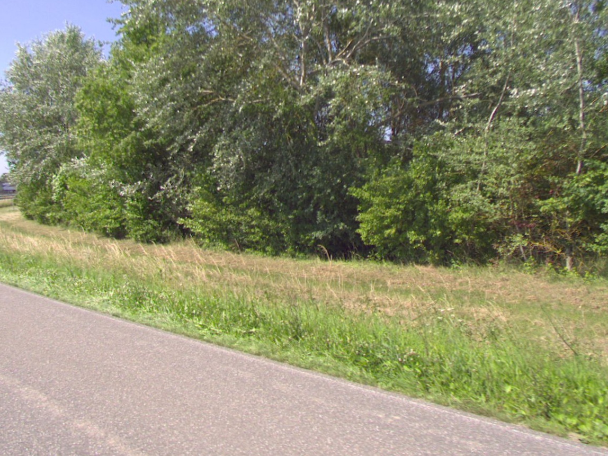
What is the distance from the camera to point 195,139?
1756cm

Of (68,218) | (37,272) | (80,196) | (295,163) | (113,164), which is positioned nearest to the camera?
(37,272)

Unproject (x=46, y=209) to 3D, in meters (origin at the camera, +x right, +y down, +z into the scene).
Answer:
(-17.82, -1.19, 35.72)

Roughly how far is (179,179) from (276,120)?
7405mm

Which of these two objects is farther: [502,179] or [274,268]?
[274,268]

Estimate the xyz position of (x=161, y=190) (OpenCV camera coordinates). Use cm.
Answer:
(-627, -160, 2280)

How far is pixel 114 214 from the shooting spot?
25.7 meters

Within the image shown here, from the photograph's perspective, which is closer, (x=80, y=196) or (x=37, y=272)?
(x=37, y=272)

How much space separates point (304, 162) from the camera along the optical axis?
687 inches

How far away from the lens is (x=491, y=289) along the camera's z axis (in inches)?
489

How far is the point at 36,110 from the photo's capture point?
33930mm

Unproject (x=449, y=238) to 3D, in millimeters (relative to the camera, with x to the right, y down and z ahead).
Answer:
(3837, 260, 14209)

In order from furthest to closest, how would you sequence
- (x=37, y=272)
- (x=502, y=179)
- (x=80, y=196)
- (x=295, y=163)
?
(x=80, y=196) → (x=295, y=163) → (x=502, y=179) → (x=37, y=272)

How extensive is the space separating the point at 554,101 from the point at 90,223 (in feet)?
81.0

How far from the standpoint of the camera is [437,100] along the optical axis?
23563 mm

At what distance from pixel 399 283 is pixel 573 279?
153 inches

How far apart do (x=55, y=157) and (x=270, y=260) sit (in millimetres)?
22190

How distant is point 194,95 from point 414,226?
9661 millimetres

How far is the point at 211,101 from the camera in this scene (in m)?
20.0

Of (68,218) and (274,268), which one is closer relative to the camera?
(274,268)

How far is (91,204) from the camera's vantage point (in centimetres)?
2622

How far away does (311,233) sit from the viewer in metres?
17.4

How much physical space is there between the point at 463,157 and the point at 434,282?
3.09 metres
